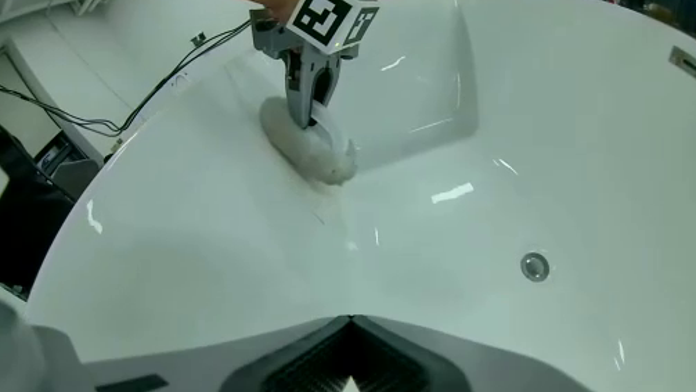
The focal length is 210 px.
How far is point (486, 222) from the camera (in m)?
0.462
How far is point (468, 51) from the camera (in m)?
0.530
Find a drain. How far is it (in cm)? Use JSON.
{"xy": [534, 263], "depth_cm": 36.7}
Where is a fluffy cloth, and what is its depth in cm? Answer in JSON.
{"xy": [309, 150], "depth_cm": 30.5}
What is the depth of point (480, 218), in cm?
47.4
